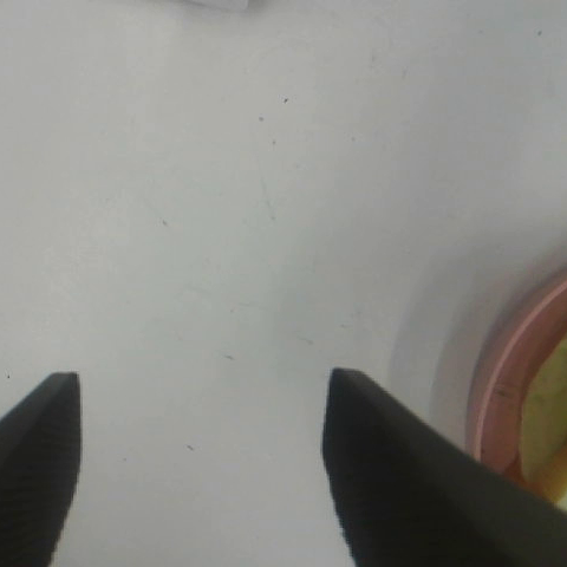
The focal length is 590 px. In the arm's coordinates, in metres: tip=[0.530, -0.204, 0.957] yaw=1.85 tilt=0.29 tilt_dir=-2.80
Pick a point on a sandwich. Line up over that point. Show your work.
Sandwich: at (547, 418)
Going straight down, the gripper lands at: (200, 289)
Gap right in the picture ≈ 0.173 m
Gap up in the picture ≈ -0.060 m
Picture right, in the arm's axes = (cos(yaw), sin(yaw)) = (cos(1.85), sin(1.85)) = (-0.276, 0.961)
Picture up, in the arm's axes = (-sin(yaw), cos(yaw)) = (-0.961, -0.276)
Move = gap right × picture right + gap up × picture up = 0.173 × (-0.276, 0.961) + (-0.060) × (-0.961, -0.276) = (0.010, 0.183) m
New position = tip + move = (0.530, -0.204) + (0.010, 0.183) = (0.540, -0.021) m
Distance to move = √(0.010² + 0.183²) = 0.183 m
Lined up before the move (within 0.02 m)? 0.183 ≥ 0.02, so no
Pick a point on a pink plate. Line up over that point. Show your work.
Pink plate: at (503, 385)
Going straight down, the gripper lands at: (200, 289)
Gap right in the picture ≈ 0.161 m
Gap up in the picture ≈ -0.048 m
Picture right, in the arm's axes = (cos(yaw), sin(yaw)) = (cos(1.85), sin(1.85)) = (-0.276, 0.961)
Picture up, in the arm's axes = (-sin(yaw), cos(yaw)) = (-0.961, -0.276)
Move = gap right × picture right + gap up × picture up = 0.161 × (-0.276, 0.961) + (-0.048) × (-0.961, -0.276) = (0.002, 0.168) m
New position = tip + move = (0.530, -0.204) + (0.002, 0.168) = (0.532, -0.036) m
Distance to move = √(0.002² + 0.168²) = 0.168 m
Lined up before the move (within 0.02 m)? 0.168 ≥ 0.02, so no
